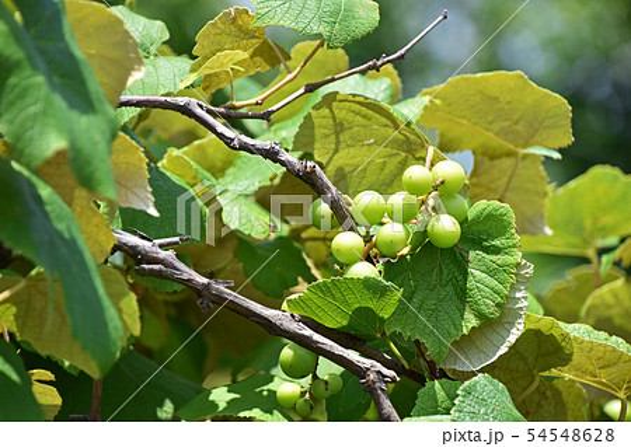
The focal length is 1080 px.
Prompt: Planning a pinch grasp: is the green unripe grape seen at <297, 360> narrower than the 1.5 inches finger gap?
Response: Yes.

